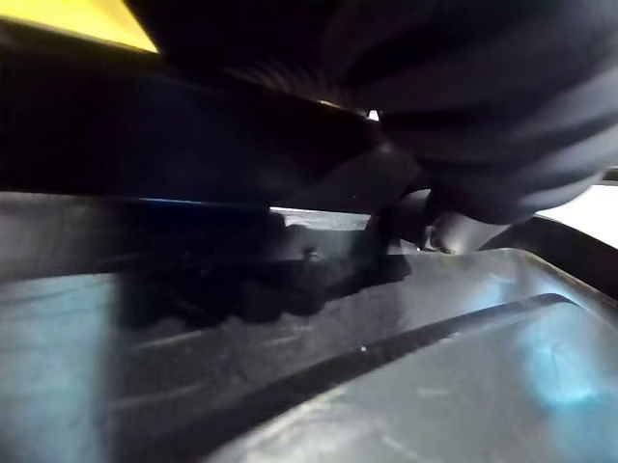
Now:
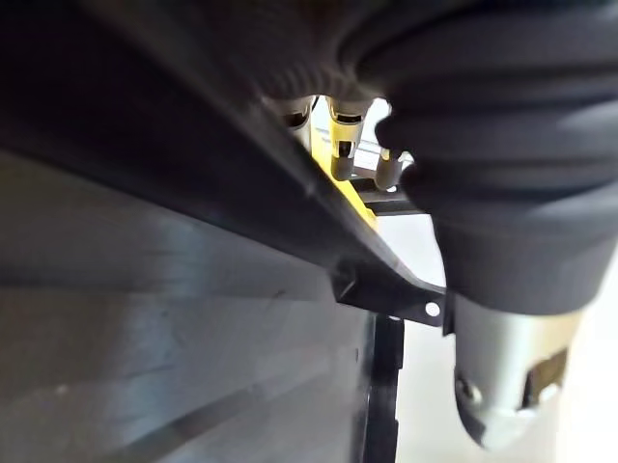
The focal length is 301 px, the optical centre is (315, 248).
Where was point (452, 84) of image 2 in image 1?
on the gripper
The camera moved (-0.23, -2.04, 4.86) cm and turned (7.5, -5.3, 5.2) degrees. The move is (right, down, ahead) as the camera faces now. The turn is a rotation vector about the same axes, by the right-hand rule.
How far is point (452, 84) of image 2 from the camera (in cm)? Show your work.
In image 1: it moves with the camera, so can't triangulate
Depth ~ 4.5 cm
